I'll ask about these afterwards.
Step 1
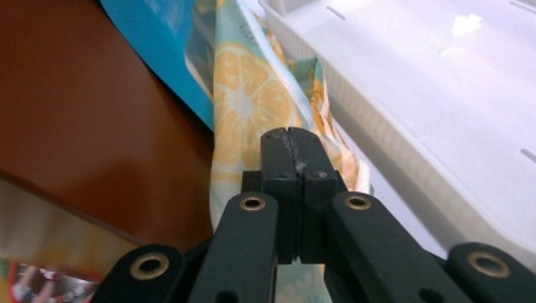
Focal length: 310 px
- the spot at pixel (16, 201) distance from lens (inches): 2.8
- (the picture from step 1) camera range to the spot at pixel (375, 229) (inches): 2.5
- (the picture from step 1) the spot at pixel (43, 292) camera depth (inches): 5.2
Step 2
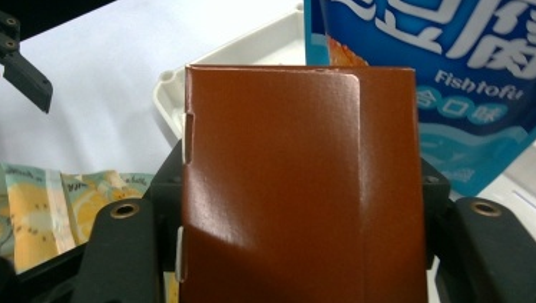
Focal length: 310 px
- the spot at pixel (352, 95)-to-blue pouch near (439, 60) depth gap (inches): 3.1
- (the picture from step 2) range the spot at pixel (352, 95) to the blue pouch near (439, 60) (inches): 4.2
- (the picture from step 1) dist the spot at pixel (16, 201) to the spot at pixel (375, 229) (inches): 3.2
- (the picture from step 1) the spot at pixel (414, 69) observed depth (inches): 10.0
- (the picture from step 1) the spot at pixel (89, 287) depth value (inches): 5.1
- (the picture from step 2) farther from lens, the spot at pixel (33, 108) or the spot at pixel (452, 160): spot at pixel (33, 108)
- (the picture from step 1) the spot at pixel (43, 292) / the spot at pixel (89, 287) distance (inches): 0.9
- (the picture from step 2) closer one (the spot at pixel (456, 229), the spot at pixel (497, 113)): spot at pixel (456, 229)
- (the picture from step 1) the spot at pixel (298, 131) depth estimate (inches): 4.3
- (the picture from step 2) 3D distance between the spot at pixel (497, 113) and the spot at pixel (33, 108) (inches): 17.0
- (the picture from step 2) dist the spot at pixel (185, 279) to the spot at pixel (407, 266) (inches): 2.0
